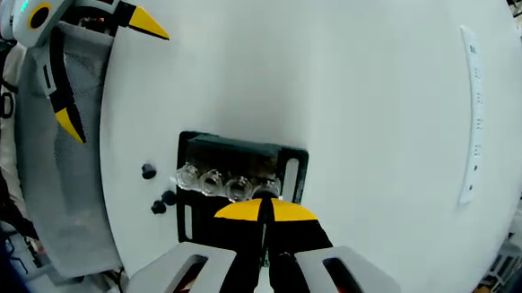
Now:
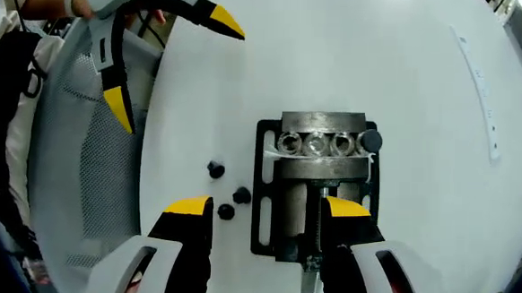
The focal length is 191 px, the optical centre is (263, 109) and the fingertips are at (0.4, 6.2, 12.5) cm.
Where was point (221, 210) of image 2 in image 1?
[155, 205]
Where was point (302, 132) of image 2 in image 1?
[201, 167]
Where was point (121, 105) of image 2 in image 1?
[69, 124]
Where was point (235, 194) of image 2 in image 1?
[163, 196]
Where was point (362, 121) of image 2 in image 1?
[271, 166]
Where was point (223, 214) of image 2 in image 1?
[157, 209]
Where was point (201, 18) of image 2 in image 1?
[123, 23]
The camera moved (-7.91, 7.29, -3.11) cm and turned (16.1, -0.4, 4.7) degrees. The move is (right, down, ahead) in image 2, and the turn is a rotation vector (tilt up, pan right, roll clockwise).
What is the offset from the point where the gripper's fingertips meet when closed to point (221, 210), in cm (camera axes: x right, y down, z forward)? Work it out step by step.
Match in image 1: (155, 205)
Lens distortion: too large to triangulate
Depth ≈ 17.9 cm
Right of the camera ≈ -4.4 cm
Down from the camera ≈ 10.7 cm
From the fingertips = (right, down, depth) - fingertips = (-4.4, 10.7, 17.9) - (0.4, 6.2, 12.5) = (-4.8, 4.5, 5.4) cm
Would closing now pinch that exact spot? no
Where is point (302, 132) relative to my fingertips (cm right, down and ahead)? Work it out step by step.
Match in image 1: (201, 167)
Lens distortion: small
Corrected for the turn = (201, 167) rotated by (-16.1, 0.4, -4.7) degrees = (202, 239)
Shift in y = 239 - 132 = 107 px
Pixels from centre = 239 - 109 = 130 px
Depth = (focal length · move down - pixels from centre · move ahead) / shift = (191 · 7.29 - 130 · (-3.11)) / 107 = (1392.39 - (-404.3)) / 107 = 1796.69 / 107 = 16.8 cm
Right of the camera = (x - centre x) · depth / focal length = (302 - 263) · 16.8 / 191 = 3.4 cm
Down from the camera = (y - centre y) · depth / focal length = (132 - 109) · 16.8 / 191 = 2.0 cm
From the fingertips = (right, down, depth) - fingertips = (3.4, 2.0, 16.8) - (0.4, 6.2, 12.5) = (3.0, -4.2, 4.3) cm
Would closing now pinch that exact spot? no
